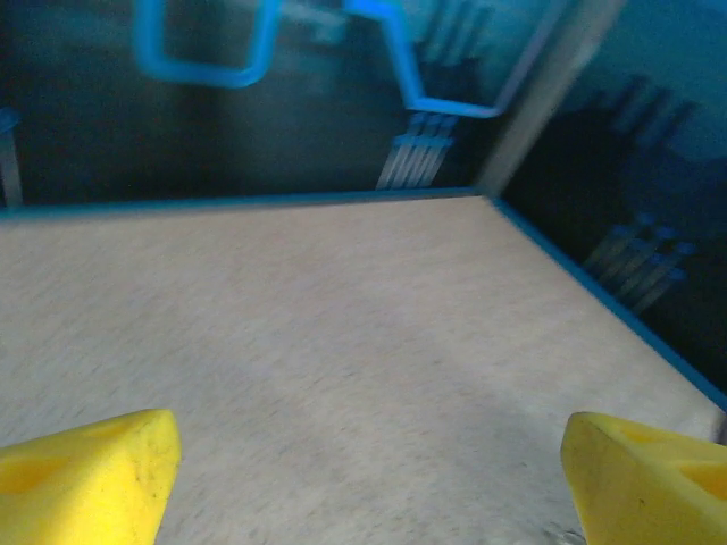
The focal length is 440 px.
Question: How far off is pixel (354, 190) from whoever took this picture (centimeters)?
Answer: Approx. 72.3 cm

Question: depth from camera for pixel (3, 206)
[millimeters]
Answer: Approx. 438 mm

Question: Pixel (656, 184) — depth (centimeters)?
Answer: Approx. 69.9 cm

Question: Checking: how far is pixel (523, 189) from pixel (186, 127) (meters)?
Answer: Approx. 0.642 m

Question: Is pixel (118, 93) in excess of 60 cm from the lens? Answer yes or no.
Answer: No

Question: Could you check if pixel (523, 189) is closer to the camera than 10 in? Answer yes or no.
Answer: No

